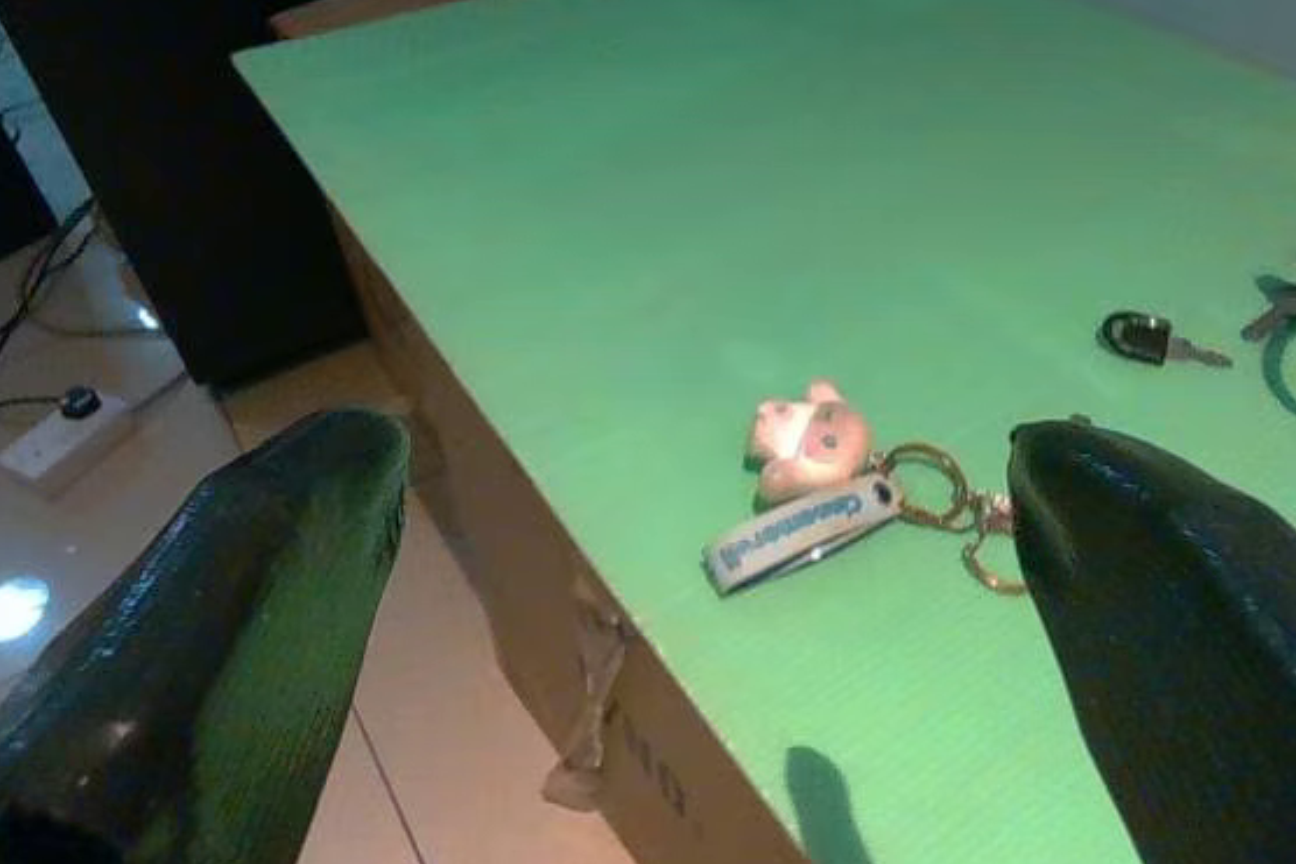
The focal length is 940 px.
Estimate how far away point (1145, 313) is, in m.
0.352
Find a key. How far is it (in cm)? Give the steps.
Pixel: (1145, 338)
Endpoints: (1101, 327), (1226, 356)
Size in pixels = sqrt((1226 - 1101)**2 + (356 - 327)**2) = 128 px
Real size ~ 4.4 cm
Depth = focal length * real size / size in pixels = 940 * 4.4 / 128 = 32.3 cm
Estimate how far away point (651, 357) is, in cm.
33.6
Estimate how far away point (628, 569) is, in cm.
27.1
